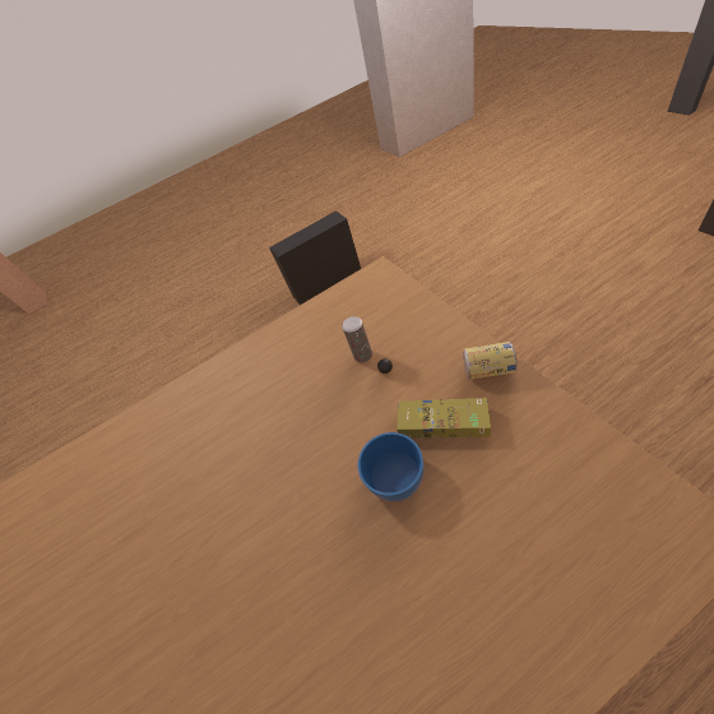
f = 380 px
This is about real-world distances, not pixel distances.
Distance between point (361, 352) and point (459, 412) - 304 mm
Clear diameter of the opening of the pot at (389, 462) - 124 mm
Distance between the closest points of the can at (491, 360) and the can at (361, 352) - 242 mm
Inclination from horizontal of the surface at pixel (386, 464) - 0°
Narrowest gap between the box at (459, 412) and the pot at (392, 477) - 22 mm
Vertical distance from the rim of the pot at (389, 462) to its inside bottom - 66 mm
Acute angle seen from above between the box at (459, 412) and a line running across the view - 6°
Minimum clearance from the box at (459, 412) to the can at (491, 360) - 62 mm
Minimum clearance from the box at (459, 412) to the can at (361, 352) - 182 mm
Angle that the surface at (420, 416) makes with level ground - 0°
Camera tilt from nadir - 41°
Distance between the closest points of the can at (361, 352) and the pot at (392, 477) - 260 mm
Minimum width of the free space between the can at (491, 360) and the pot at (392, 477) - 217 mm
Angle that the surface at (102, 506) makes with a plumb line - 90°
